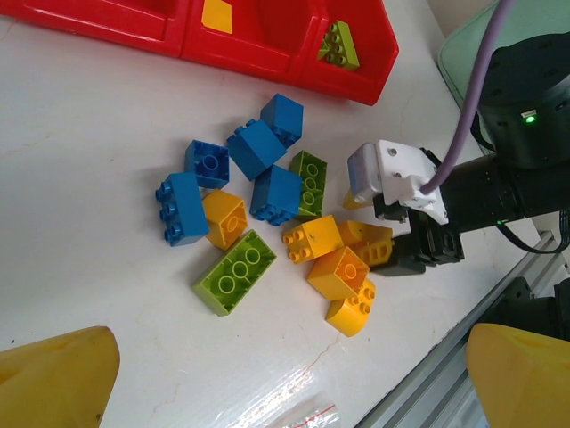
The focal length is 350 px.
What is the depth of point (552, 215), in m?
0.69
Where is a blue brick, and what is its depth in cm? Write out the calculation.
Position in the image: (183, 214)
Endpoints: (173, 173), (188, 242)
Size in pixels = √((188 − 173)² + (242 − 173)²) = 71 px
True size ≈ 5.0 cm
Depth = focal length × true size / size in pixels = 350 × 5.0 / 71 = 24.6 cm
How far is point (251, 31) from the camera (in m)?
0.38
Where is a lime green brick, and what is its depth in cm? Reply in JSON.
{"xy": [343, 55], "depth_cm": 41.9}
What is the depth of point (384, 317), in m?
0.37
